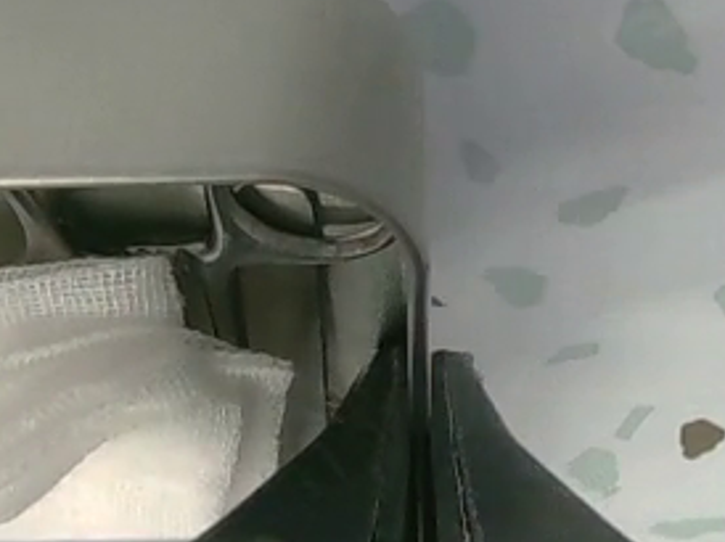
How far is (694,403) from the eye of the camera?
18.4 cm

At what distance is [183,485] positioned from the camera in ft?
0.467

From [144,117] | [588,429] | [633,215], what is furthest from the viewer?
[588,429]

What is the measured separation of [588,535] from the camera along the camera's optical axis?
0.084 m

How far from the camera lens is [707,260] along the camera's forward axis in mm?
158

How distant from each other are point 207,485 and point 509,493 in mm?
62

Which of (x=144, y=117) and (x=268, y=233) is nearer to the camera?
(x=144, y=117)

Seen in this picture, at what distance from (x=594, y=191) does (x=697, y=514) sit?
0.093 m

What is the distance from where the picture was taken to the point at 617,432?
19.2cm

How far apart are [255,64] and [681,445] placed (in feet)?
0.414

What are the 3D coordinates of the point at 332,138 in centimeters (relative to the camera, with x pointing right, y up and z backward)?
(-0.3, 1.3, -10.1)

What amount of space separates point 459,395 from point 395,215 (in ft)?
0.095

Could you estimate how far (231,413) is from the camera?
0.142 m

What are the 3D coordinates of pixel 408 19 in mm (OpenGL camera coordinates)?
(6, 32, -131)

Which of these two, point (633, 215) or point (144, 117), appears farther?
point (633, 215)

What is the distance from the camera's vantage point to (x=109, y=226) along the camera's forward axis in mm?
151

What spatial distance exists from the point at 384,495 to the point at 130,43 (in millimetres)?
51

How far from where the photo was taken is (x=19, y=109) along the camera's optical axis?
9.9 cm

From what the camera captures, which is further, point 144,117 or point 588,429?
point 588,429

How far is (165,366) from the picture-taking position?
0.141 m

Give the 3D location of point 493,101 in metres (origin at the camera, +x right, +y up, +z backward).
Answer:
(0.018, 0.023, -0.140)

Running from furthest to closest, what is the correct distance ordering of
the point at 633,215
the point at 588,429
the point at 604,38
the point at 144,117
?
the point at 588,429 → the point at 633,215 → the point at 604,38 → the point at 144,117

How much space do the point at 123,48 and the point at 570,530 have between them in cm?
6.2
